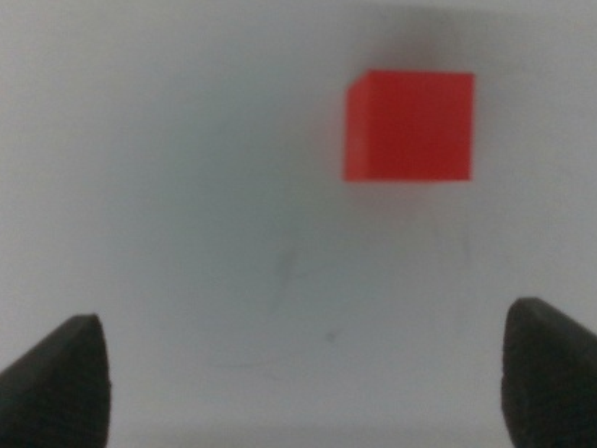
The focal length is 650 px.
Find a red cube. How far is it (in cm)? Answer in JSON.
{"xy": [409, 126], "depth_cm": 27.5}
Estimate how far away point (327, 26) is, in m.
0.329
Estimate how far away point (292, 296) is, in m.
0.321
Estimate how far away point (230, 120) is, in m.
0.320
